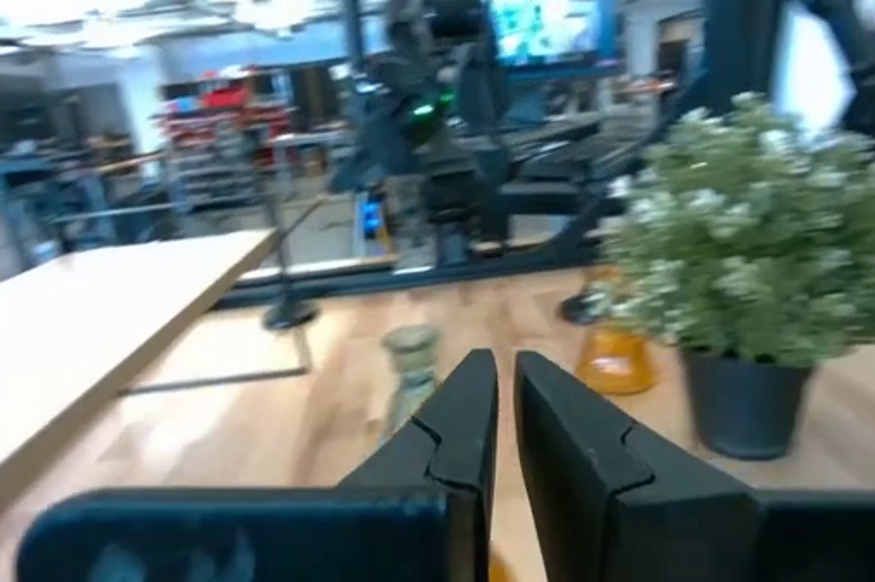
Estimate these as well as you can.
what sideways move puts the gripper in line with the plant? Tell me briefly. Maybe 15.8cm to the right.
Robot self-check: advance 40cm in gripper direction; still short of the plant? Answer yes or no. no
